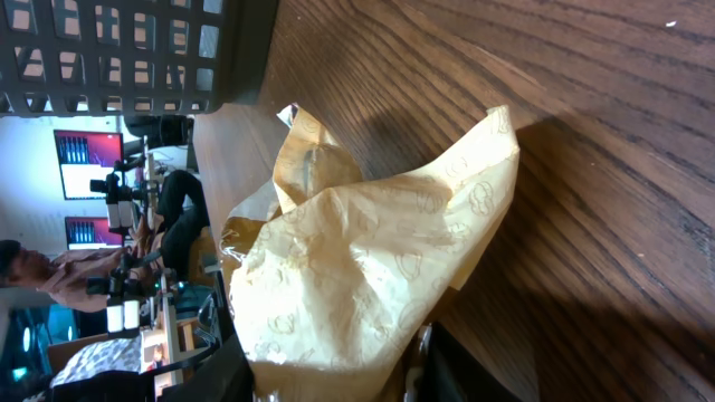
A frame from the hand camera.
If you measured from the camera, how much farther would the spot at <202, 256> be than the spot at <679, 161>? Use inches. -> 77 in
If you measured from the camera, how much farther would the spot at <588, 258> be than the spot at <377, 209>? Use inches. -> 1 in
If you measured from the camera, how much farther would the spot at <219, 21> be than the spot at <83, 18>? Use inches. -> 2 in
Depth of the spot at <634, 63> from the viewer? Use inches. -> 4 in
How far apart are the spot at <377, 209> and the spot at <679, 161> in real space, point to point? Use inches. -> 3 in
Between the spot at <634, 63> and the spot at <202, 256>, what's the distance? Use inches. -> 86 in
What is the direct line distance between the spot at <588, 258> and the spot at <219, 21>? Use inches. -> 12 in
